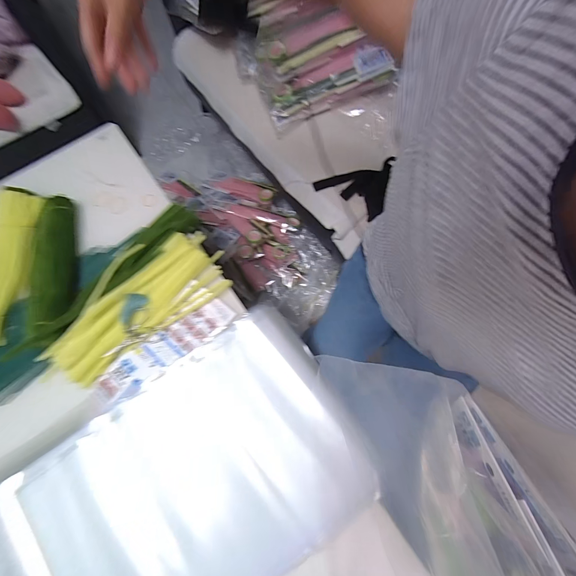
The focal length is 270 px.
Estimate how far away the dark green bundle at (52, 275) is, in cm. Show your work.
Edges: (56, 196), (47, 334)
True size ≈ 26.3 cm
Size in the image = √((56 − 47)² + (334 − 196)²) = 138 px
Distance = focal length × true size ÷ size in the image = 270 × 26.3 ÷ 138 = 51.5 cm
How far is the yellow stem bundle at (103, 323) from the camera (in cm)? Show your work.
Edges: (67, 378), (218, 256)
True size ≈ 34.4 cm
Size in the image = √((218 − 67)² + (378 − 256)²) = 194 px
Distance = focal length × true size ÷ size in the image = 270 × 34.4 ÷ 194 = 47.9 cm
